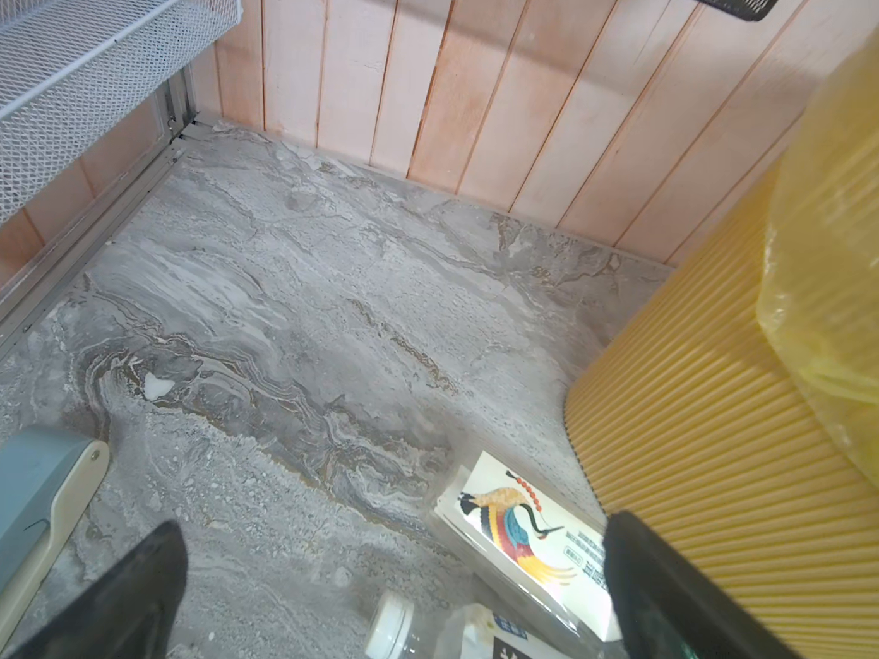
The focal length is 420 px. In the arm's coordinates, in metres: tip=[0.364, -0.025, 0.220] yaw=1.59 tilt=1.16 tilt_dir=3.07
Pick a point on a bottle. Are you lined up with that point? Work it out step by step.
Bottle: pixel (472, 637)
Spot straight below the gripper: (322, 624)
Offset right in the picture ≈ 0.072 m
Offset up in the picture ≈ -0.008 m
Picture right, in the arm's axes = (cos(yaw), sin(yaw)) = (cos(1.59), sin(1.59)) = (-0.019, 1.000)
Picture up, in the arm's axes = (-sin(yaw), cos(yaw)) = (-1.000, -0.019)
Move = offset right × picture right + offset up × picture up = 0.072 × (-0.019, 1.000) + (-0.008) × (-1.000, -0.019) = (0.007, 0.072) m
Goal = tip + move = (0.364, -0.025) + (0.007, 0.072) = (0.371, 0.047) m
Length of the move = √(0.007² + 0.072²) = 0.072 m
Lined up (within 0.02 m)? 0.072 ≥ 0.02, so no
